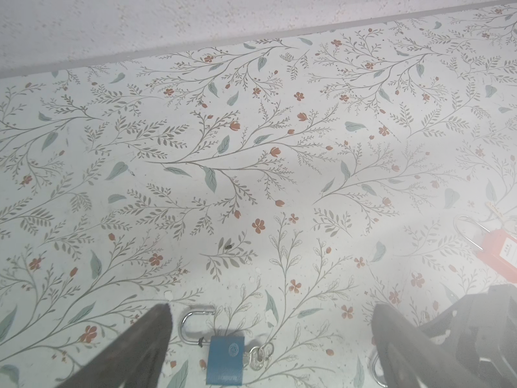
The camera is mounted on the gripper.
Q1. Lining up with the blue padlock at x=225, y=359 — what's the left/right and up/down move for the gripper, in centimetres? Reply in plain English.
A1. Getting the TCP in line with the blue padlock at x=225, y=359 takes 4.3 centimeters to the left and 14.4 centimeters down.

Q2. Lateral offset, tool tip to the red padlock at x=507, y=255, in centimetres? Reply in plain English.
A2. The sideways correction needed to align the end effector with the red padlock at x=507, y=255 is 27.5 centimeters to the right.

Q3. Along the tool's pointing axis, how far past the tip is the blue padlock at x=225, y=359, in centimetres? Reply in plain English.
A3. Measured along the approach axis, the fingertips are short of the blue padlock at x=225, y=359 by 6.0 centimeters.

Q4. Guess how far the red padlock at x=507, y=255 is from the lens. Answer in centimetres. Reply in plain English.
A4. The red padlock at x=507, y=255 is at a depth of 25.0 centimeters.

